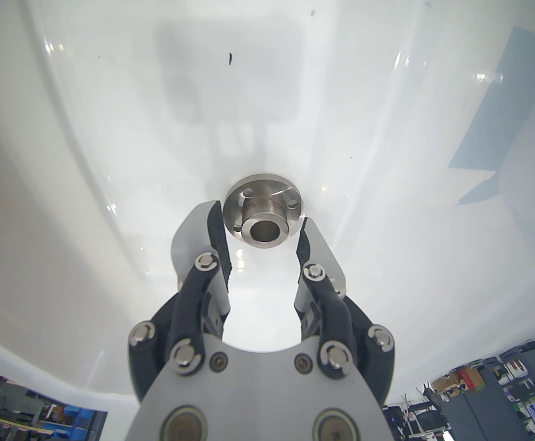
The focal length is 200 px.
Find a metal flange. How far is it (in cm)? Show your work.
Position in the image: (262, 210)
Edge pixels: (260, 174), (265, 248)
Span in the image = sqrt((265 - 260)**2 + (248 - 174)**2) = 74 px
Actual span ~ 4.8 cm
Distance = focal length * actual span / span in the image = 200 * 4.8 / 74 = 13.0 cm
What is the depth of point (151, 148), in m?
0.113
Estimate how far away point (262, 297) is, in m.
0.213
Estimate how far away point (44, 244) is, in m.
0.138
